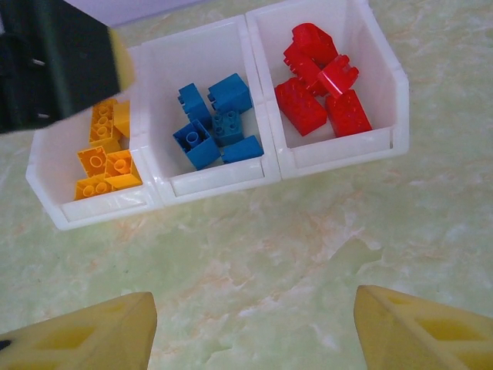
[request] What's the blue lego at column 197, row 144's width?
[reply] 3.2 cm
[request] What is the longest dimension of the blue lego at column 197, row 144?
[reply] 4.8 cm
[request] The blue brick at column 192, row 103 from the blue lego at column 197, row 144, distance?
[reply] 4.6 cm
